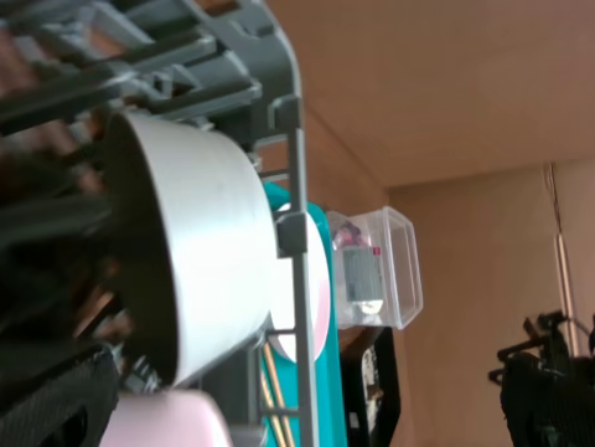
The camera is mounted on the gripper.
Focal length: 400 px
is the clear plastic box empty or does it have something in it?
it has something in it.
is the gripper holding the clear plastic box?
no, the clear plastic box is away from the gripper and isn't being held.
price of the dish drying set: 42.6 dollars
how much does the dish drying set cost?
the dish drying set costs 42.6 dollars.
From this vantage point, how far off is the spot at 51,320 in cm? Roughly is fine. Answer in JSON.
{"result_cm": 21}
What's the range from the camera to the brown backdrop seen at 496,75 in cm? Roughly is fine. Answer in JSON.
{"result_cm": 56}
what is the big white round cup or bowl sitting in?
it's sitting in a grey rack.
